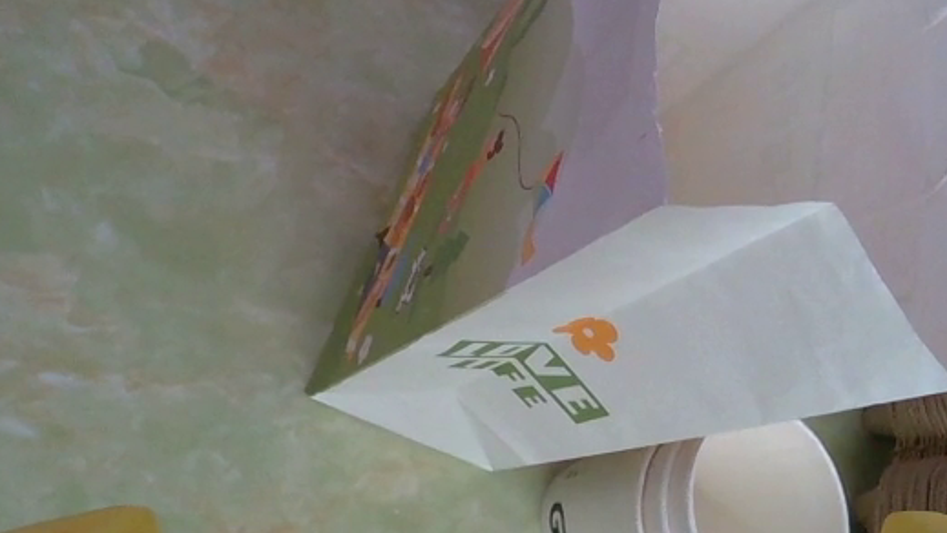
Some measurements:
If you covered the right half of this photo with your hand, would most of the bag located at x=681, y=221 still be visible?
no
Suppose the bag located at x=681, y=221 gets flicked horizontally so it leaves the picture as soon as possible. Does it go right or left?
right
